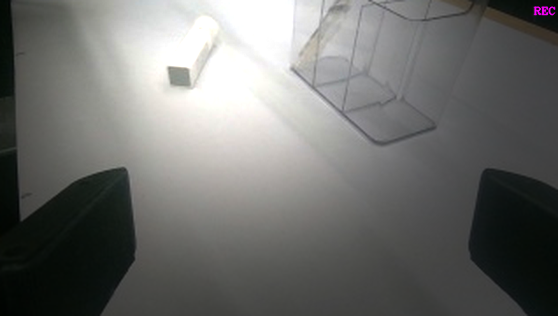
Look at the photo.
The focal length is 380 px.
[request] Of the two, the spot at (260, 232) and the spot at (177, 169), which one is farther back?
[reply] It's the spot at (177, 169).
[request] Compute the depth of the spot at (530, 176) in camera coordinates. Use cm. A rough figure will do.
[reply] The camera is 25 centimeters from the spot at (530, 176).
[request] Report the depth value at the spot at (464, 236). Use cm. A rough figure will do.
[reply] Approximately 21 centimeters.
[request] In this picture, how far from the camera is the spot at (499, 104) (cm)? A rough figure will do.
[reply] That's 32 centimeters.
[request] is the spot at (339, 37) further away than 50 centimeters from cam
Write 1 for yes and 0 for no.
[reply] 0
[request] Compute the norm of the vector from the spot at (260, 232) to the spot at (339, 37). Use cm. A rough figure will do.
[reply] 15 centimeters
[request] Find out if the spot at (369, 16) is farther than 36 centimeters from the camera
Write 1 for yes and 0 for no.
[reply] 0
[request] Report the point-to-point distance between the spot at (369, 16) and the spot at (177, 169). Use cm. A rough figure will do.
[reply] Roughly 15 centimeters in a straight line.
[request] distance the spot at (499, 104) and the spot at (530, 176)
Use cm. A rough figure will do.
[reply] The distance is about 9 centimeters.
